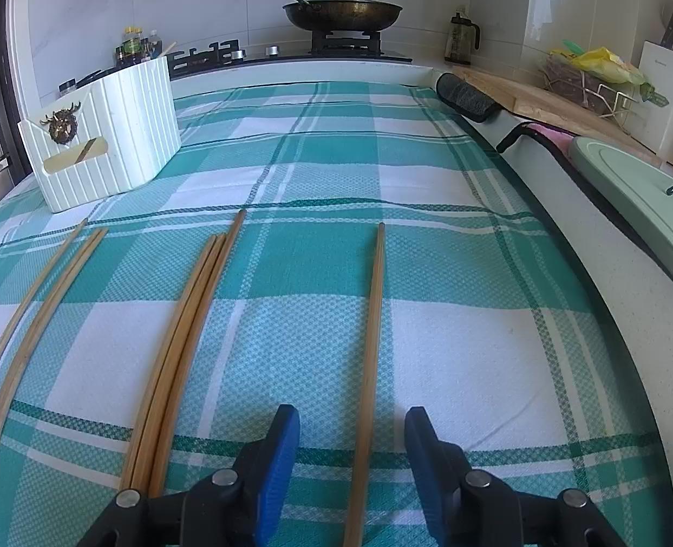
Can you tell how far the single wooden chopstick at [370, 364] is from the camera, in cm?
13.5 centimeters.
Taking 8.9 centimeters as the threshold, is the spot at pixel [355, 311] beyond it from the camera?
Yes.
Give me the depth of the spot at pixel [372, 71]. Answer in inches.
23.3 inches.
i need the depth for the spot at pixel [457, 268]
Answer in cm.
17.8 centimeters.
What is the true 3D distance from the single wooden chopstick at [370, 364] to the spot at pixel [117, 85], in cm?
30.7 centimeters.
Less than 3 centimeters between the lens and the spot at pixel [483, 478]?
No.
